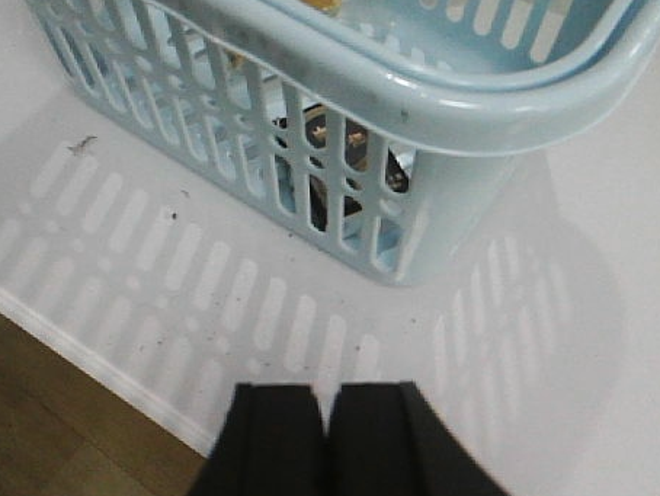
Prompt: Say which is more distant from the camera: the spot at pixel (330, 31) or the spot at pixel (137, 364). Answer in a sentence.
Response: In terms of distance to the camera, between the spot at pixel (330, 31) and the spot at pixel (137, 364) the larger belongs to the spot at pixel (137, 364).

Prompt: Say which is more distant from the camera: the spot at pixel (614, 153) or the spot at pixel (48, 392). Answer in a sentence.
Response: In terms of distance to the camera, between the spot at pixel (614, 153) and the spot at pixel (48, 392) the larger belongs to the spot at pixel (48, 392).

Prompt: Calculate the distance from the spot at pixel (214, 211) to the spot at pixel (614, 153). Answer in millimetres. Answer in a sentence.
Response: The straight-line distance between the spot at pixel (214, 211) and the spot at pixel (614, 153) is 239 mm.

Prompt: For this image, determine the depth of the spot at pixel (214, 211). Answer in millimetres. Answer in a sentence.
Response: The spot at pixel (214, 211) sits 399 mm from the camera.

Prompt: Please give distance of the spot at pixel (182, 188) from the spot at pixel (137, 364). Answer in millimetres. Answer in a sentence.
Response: From the spot at pixel (182, 188) to the spot at pixel (137, 364) it is 105 mm.

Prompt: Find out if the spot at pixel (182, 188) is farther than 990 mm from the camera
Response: No.

